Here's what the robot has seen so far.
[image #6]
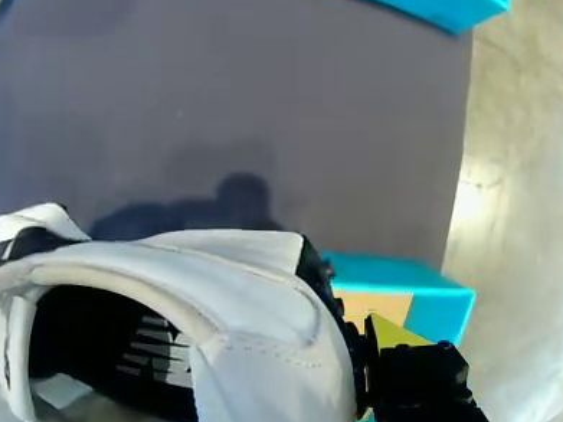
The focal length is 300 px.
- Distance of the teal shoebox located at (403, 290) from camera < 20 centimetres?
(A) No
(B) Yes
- A
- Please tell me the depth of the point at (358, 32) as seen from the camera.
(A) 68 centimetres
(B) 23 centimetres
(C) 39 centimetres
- C
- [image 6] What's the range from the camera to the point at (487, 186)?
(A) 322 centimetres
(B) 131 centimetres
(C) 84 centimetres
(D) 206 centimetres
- B
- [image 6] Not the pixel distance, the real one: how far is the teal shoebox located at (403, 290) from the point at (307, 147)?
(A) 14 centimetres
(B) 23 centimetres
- B
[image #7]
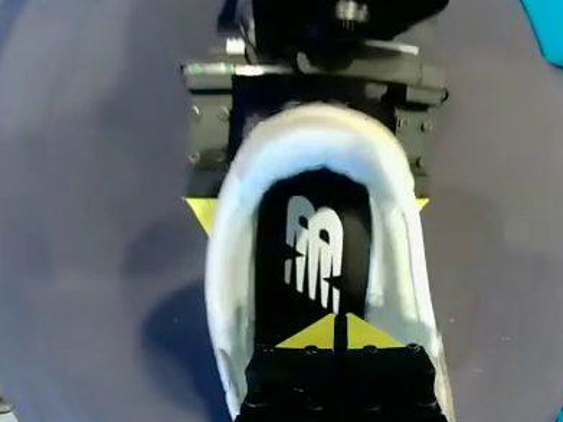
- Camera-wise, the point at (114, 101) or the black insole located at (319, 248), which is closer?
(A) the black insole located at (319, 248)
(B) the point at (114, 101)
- A
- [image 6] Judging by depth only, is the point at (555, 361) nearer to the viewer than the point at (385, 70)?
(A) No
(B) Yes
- A
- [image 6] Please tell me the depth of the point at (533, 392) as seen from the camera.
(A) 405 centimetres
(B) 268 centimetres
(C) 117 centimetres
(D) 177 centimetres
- D
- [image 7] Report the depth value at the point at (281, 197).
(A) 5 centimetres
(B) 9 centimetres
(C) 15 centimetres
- C
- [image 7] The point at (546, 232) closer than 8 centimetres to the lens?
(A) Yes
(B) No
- B
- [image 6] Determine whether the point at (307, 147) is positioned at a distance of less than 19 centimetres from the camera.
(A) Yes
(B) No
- B
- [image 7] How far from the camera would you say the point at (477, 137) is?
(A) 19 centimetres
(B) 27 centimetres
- A
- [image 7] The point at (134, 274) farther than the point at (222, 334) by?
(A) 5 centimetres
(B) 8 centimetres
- B
